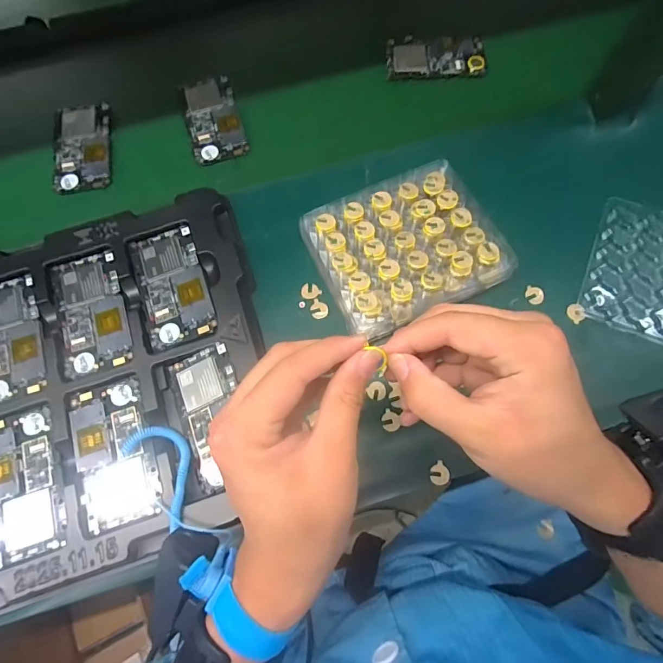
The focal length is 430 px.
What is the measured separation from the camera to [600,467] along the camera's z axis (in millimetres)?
228

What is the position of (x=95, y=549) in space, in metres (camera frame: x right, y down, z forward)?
(-0.197, 0.182, 0.359)

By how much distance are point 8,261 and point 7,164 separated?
13.5 centimetres

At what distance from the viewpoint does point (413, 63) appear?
1.762ft

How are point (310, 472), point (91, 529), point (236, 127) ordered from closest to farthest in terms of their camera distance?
point (310, 472) < point (91, 529) < point (236, 127)

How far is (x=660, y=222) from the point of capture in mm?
448

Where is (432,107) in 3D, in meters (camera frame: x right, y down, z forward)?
(0.129, -0.287, 0.549)

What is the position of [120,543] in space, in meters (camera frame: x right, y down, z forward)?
(-0.176, 0.176, 0.357)

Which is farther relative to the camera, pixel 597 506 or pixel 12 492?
pixel 12 492

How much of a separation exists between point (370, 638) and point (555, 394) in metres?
0.229

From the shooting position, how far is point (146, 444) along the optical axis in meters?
0.391

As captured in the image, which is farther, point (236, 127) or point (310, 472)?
point (236, 127)

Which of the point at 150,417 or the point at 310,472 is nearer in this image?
the point at 310,472

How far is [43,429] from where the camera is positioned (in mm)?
395

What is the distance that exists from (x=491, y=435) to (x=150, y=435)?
30.4 cm

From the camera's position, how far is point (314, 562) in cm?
22.1

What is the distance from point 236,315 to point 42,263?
0.215 m

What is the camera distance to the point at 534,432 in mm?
222

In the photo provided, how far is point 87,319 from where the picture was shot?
0.427 m

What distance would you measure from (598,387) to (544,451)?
9.23 inches

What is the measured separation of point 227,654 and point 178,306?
291 mm

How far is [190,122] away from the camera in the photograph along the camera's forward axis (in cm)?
52.2

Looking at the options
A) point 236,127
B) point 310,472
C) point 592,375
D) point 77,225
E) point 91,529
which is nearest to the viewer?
point 310,472
